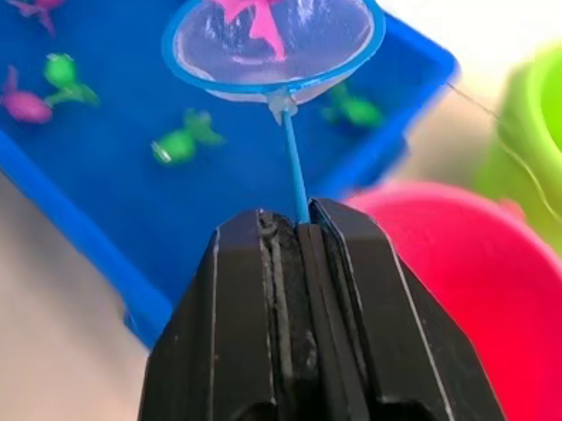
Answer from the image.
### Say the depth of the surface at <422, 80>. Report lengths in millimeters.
291

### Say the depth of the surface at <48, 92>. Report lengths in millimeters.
306

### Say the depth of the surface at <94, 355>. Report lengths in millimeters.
262

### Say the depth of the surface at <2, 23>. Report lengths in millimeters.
323

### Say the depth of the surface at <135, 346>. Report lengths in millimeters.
265

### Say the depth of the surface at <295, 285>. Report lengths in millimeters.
70

